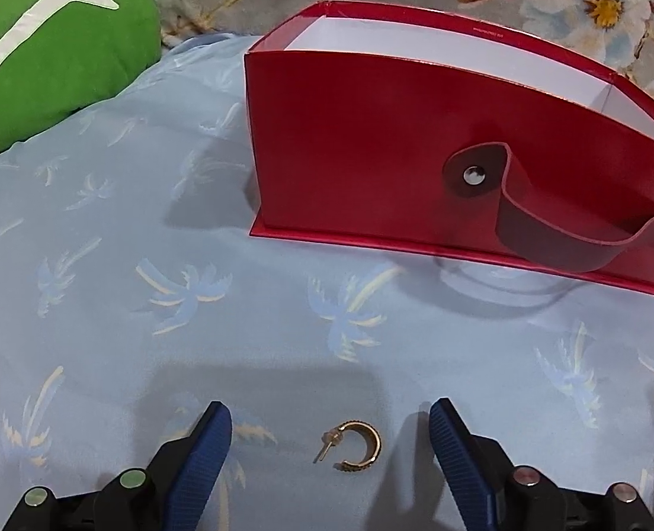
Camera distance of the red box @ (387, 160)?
Approx. 14.6 centimeters.
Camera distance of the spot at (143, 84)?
Approx. 35.1 centimeters.
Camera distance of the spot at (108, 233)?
Approx. 18.4 centimeters.
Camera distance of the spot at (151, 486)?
Approx. 6.5 centimeters.
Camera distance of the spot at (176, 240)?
Approx. 17.9 centimeters.
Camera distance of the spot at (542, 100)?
Approx. 11.2 centimeters.
